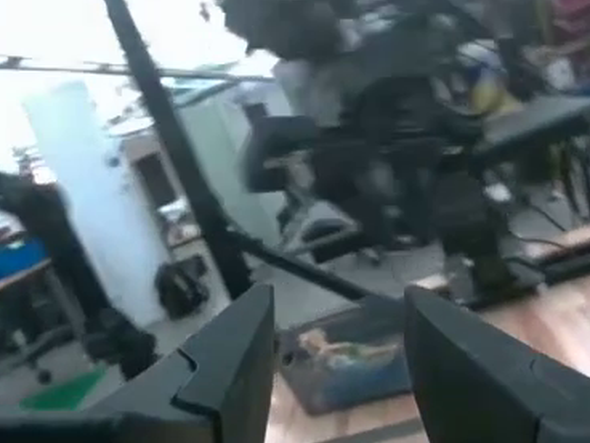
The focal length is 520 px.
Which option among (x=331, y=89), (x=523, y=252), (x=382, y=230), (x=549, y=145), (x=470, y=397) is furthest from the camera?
(x=549, y=145)

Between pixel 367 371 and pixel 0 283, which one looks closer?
pixel 367 371

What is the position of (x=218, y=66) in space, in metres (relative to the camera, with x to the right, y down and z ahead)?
(-0.663, -1.348, 4.514)

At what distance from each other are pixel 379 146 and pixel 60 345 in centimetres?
564.1

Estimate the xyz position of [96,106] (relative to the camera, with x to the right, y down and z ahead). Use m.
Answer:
(-1.806, -1.046, 4.712)

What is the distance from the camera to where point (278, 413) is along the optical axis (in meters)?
0.700

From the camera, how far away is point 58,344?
5.241 m

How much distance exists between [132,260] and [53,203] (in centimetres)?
407.3

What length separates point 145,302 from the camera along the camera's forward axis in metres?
4.790

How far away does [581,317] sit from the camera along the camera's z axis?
628 mm

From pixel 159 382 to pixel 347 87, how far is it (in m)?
0.332

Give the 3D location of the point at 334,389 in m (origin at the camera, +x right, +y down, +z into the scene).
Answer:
(0.048, 0.206, 0.643)

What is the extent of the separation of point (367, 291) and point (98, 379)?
387.6cm

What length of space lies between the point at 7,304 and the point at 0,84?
195.3cm

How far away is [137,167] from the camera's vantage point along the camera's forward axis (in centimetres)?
499.5

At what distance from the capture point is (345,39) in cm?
39.2

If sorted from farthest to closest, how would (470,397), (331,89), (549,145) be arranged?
(549,145) > (331,89) > (470,397)

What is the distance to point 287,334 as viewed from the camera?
0.740m

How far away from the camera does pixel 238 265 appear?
31.43 inches

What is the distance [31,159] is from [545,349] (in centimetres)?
498.0

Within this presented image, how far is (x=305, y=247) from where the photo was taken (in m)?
1.274

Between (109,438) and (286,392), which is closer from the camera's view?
(109,438)

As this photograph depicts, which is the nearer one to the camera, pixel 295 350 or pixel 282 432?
pixel 282 432
